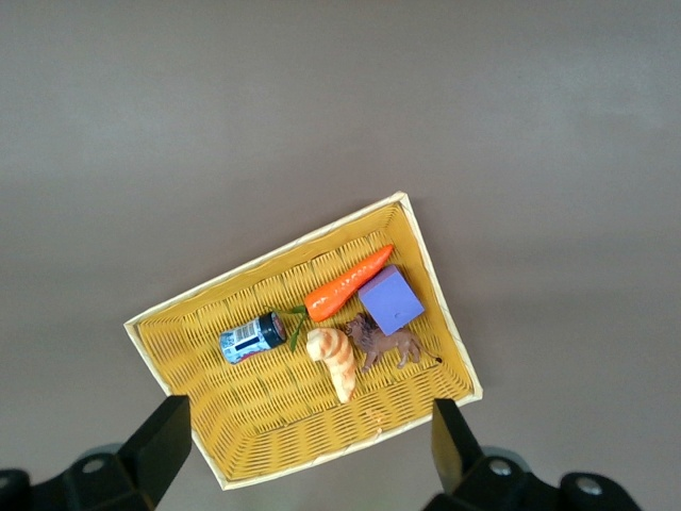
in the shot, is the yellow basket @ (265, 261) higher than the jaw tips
yes
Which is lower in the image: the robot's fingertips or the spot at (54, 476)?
the spot at (54, 476)
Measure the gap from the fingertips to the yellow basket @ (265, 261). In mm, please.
~355 millimetres
